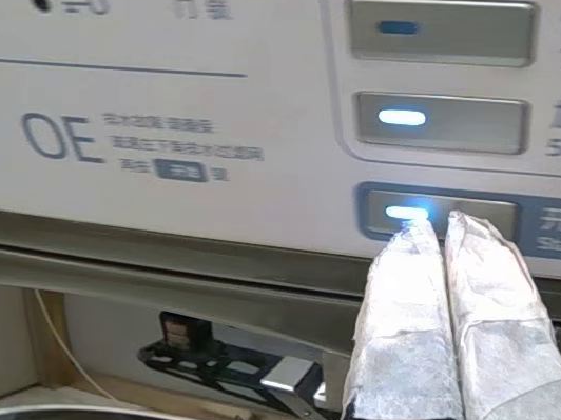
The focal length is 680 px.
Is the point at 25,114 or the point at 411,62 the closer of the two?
the point at 411,62

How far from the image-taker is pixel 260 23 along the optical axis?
12.9 cm

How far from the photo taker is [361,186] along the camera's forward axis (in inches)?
5.39

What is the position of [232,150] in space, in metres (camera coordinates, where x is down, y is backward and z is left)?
(-0.012, -0.143, 0.009)

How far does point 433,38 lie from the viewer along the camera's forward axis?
121mm

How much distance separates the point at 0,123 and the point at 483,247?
0.360ft

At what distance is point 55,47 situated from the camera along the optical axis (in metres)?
0.146

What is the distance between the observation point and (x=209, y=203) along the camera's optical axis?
15.4cm

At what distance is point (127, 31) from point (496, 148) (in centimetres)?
7.2

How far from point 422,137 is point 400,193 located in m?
0.013

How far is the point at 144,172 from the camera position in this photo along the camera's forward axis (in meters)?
0.155

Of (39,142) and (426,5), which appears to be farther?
(39,142)

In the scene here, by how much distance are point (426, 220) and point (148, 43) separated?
62mm

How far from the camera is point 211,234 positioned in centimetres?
15.8

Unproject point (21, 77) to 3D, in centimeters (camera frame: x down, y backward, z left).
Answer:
(-2.7, -15.4, 5.2)

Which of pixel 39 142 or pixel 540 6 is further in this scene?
pixel 39 142

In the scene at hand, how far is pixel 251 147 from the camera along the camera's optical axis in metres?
0.141

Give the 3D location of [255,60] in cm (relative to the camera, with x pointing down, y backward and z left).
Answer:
(-2.8, -13.2, 0.4)

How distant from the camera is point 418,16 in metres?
0.121

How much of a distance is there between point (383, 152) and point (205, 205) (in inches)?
1.72

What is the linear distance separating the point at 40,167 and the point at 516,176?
0.349 ft
